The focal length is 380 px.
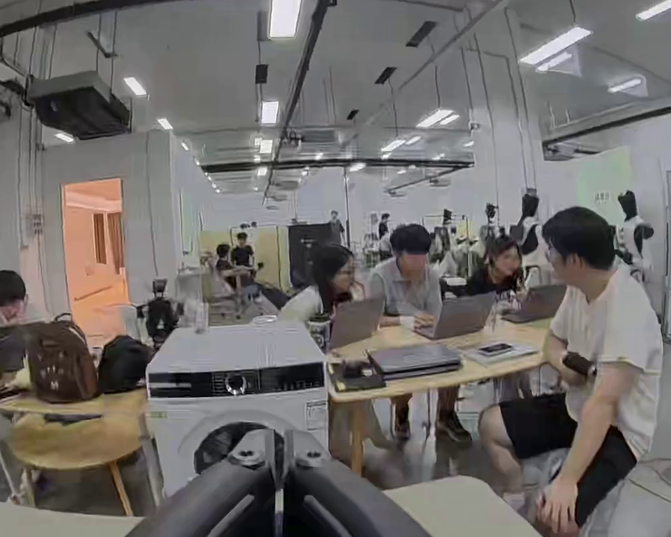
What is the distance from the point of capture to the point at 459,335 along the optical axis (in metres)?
1.70

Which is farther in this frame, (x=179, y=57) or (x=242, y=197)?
(x=242, y=197)

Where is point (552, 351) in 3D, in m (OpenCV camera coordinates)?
(0.817, 0.302, 1.268)

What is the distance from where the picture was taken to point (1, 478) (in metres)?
1.43

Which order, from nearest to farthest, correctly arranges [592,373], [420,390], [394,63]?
[592,373]
[420,390]
[394,63]

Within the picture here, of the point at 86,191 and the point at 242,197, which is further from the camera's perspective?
the point at 242,197

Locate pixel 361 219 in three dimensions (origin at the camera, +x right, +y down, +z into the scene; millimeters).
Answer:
(553, -1014, 7971)

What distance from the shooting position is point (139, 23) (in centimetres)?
496.8

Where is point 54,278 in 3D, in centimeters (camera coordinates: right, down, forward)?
(-449.3, 16.0, 499.4)

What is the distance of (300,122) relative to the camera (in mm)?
8209

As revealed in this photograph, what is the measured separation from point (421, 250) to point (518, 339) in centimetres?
72.1

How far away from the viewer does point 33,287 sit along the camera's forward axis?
4617 mm

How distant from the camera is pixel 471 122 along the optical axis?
6.38 metres

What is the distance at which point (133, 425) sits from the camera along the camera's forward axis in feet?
4.84

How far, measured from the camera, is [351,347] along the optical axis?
159.2 centimetres

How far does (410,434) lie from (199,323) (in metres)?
1.46

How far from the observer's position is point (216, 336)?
1488 mm

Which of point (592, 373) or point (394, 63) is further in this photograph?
point (394, 63)

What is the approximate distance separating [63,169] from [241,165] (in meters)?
3.76

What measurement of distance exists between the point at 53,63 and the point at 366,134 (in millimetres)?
6746

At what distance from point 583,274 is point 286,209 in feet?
24.83

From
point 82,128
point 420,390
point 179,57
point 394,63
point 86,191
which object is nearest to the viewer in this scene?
point 420,390

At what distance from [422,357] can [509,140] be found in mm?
5802
